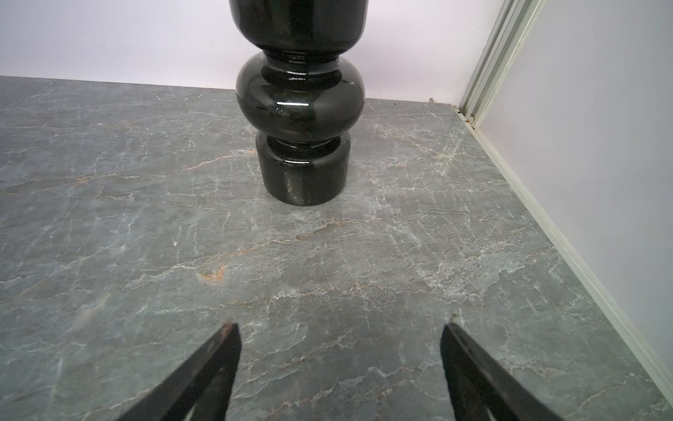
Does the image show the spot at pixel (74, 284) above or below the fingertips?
above
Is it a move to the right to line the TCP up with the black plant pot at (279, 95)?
no
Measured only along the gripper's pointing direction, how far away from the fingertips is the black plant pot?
114mm
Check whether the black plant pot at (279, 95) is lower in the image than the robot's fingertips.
no
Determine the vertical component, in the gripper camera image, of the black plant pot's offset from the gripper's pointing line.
78mm up
